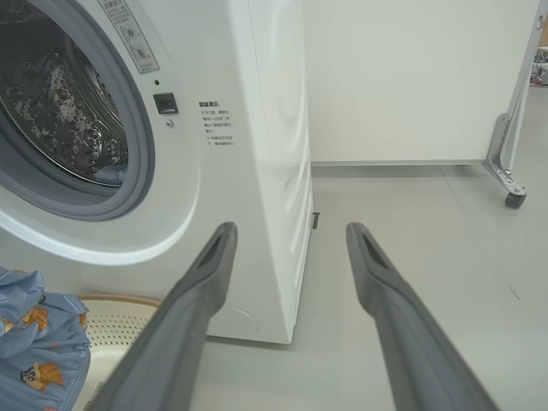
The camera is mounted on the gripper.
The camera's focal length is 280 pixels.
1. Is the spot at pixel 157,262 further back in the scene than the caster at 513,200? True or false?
false
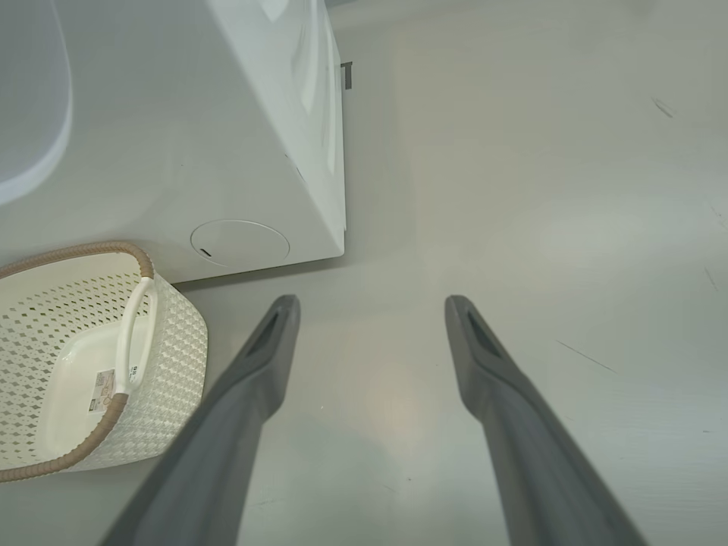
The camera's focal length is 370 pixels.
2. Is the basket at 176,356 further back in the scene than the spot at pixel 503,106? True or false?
false
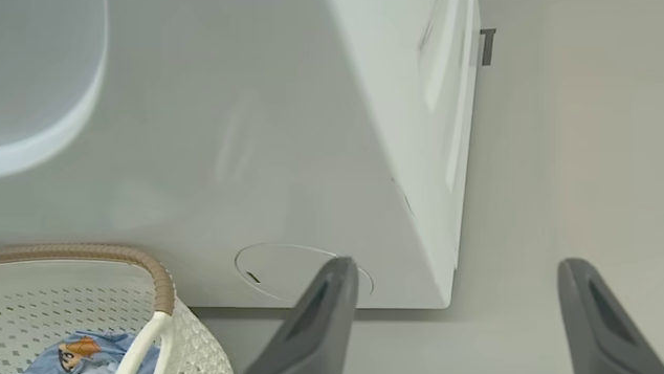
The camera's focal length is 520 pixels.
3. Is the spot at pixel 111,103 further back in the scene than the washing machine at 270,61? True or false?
true
